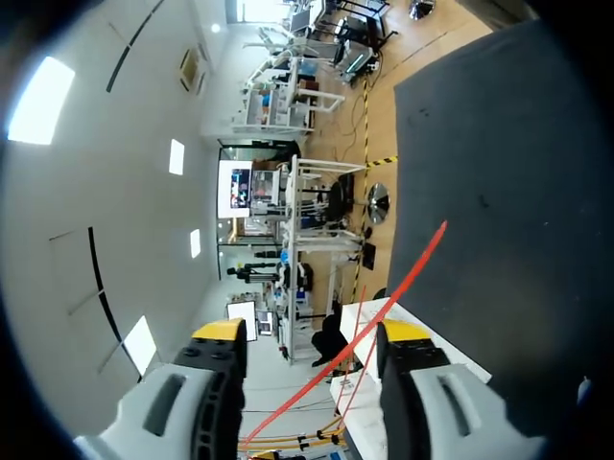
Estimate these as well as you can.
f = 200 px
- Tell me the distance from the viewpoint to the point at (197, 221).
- It's roughly 167.8 inches from the lens.
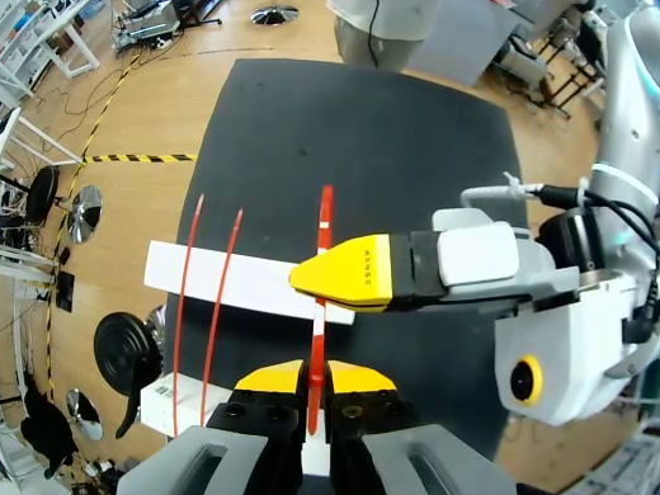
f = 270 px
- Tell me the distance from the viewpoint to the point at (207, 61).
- It's roughly 54.8 inches from the lens.
